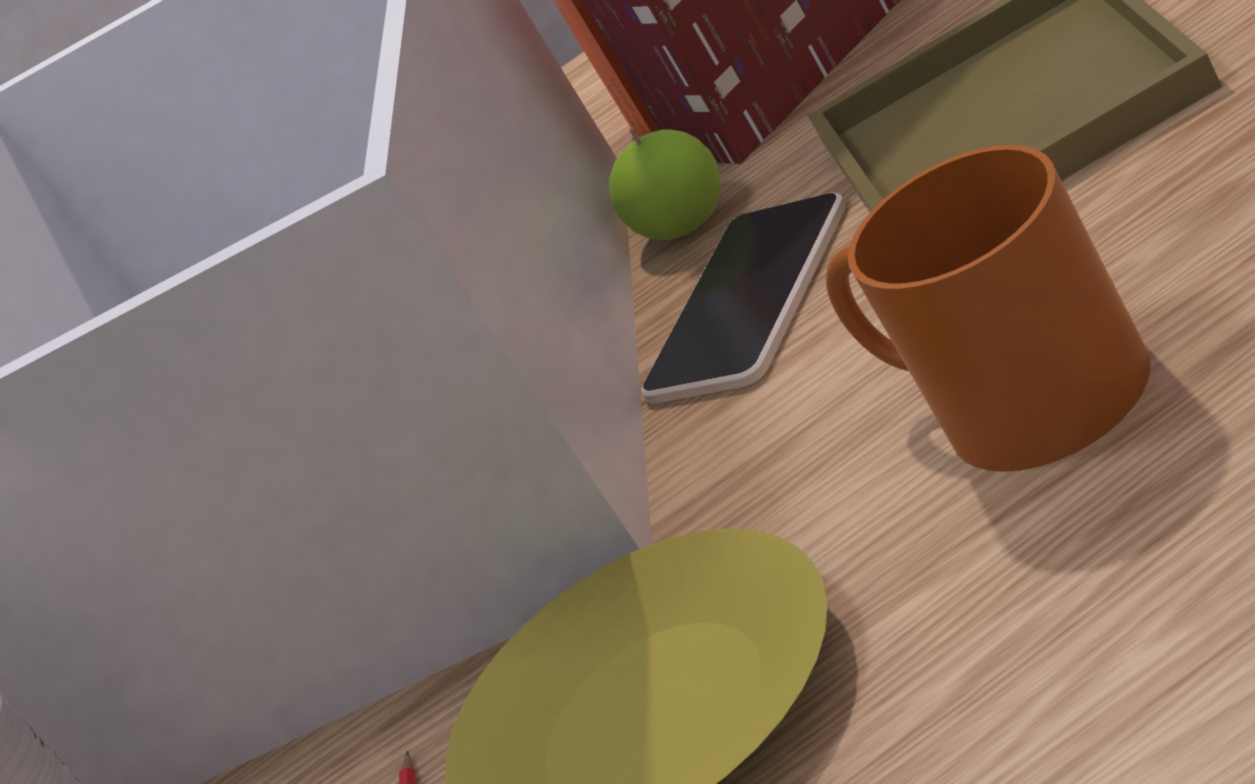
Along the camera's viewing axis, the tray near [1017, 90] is 1.186 m out.
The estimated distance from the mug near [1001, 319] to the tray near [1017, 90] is 0.316 m.
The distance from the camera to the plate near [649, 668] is 0.959 m.
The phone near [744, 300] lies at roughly 1.149 m from the camera.
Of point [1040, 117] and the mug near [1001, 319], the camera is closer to the mug near [1001, 319].
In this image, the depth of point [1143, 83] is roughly 1.092 m.
